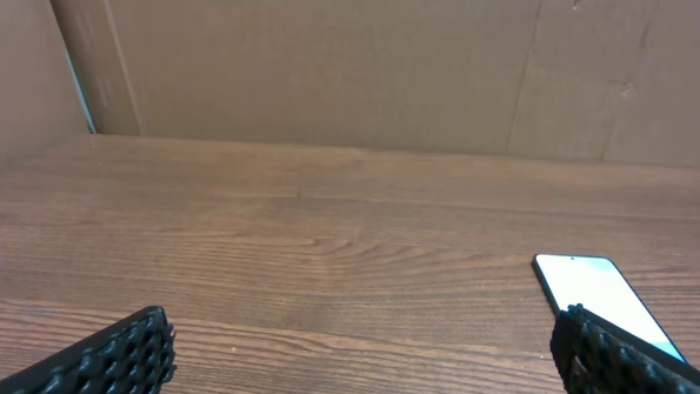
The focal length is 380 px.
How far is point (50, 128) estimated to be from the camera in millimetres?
649

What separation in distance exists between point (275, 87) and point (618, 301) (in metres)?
0.517

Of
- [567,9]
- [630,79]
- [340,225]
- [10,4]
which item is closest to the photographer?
[340,225]

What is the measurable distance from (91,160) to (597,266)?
679 millimetres

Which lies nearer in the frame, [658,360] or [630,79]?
[658,360]

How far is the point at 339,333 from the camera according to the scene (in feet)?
0.994

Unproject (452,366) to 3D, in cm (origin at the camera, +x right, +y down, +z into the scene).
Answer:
(7.4, 12.3, 27.7)

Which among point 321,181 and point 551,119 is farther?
point 551,119

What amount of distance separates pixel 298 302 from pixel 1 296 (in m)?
0.260

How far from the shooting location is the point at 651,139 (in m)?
0.561

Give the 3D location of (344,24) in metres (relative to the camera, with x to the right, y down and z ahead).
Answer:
(-0.008, -0.244, 0.537)

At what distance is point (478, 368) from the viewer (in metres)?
0.275

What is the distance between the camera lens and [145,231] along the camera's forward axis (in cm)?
42.3

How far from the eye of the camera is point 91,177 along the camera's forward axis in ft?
1.759

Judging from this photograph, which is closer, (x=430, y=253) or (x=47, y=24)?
(x=430, y=253)

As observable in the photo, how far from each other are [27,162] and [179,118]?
22.4 cm

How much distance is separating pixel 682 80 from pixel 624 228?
0.264 metres

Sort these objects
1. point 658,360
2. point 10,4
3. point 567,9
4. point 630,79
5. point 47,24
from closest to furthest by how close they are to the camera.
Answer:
point 658,360 → point 567,9 → point 630,79 → point 10,4 → point 47,24

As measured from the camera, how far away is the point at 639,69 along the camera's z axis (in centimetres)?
51.5

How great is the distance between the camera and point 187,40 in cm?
58.9

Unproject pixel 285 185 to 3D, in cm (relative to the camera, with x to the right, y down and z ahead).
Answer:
(-8.6, -1.6, 51.5)

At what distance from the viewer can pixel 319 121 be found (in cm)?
61.9

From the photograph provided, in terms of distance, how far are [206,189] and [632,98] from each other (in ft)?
1.994
